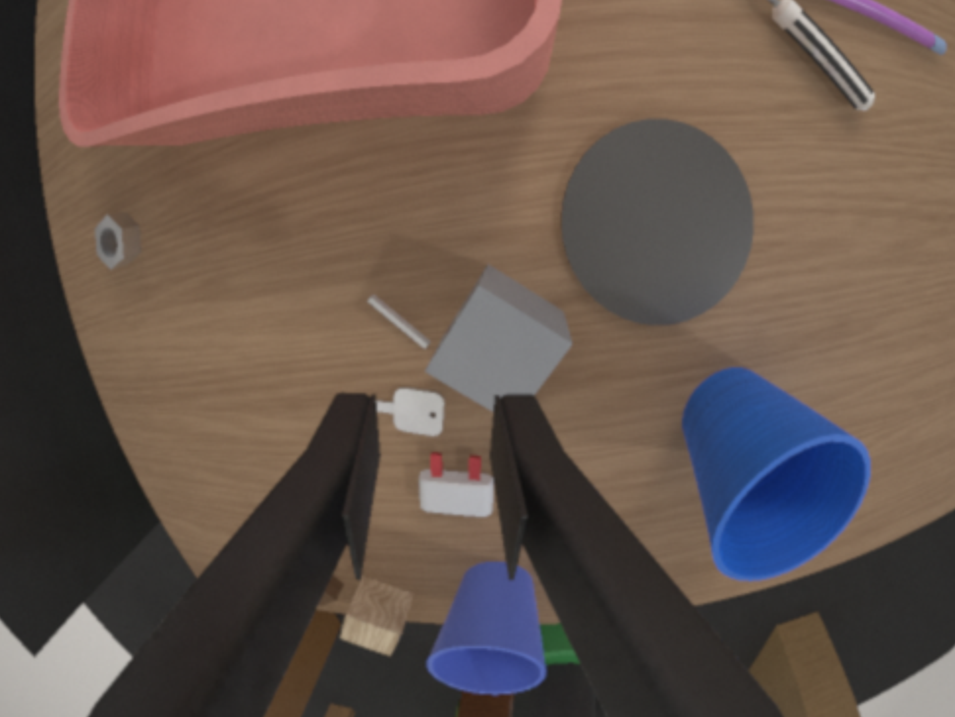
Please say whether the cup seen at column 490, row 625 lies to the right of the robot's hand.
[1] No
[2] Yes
2
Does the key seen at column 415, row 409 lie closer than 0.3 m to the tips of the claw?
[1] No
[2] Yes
2
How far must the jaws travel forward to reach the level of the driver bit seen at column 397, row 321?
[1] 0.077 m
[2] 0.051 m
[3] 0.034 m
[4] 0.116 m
4
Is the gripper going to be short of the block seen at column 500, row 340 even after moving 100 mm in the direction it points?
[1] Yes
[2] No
2
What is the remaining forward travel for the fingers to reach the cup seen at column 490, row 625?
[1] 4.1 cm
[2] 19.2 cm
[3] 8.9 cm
1
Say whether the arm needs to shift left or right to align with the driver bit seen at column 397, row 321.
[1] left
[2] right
1
